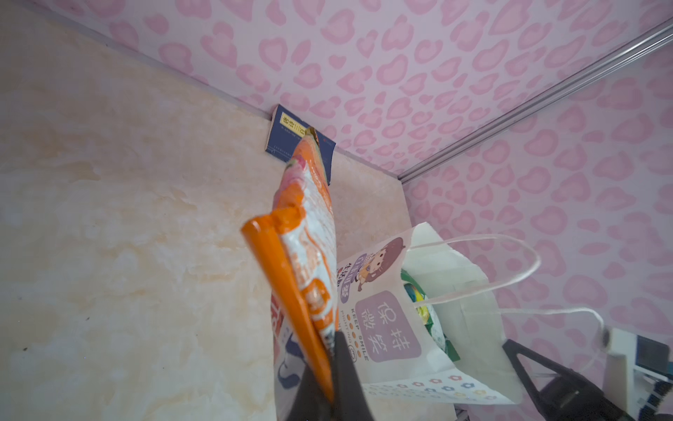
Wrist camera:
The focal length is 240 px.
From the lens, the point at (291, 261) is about 0.066 meters away.
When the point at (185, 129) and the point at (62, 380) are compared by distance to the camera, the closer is the point at (62, 380).
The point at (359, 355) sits 0.326 meters from the camera.
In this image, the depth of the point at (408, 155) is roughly 0.841 meters.
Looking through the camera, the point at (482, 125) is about 0.740 meters away.
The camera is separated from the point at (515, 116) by 0.687 meters.
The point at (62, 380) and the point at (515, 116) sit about 1.029 meters from each other.
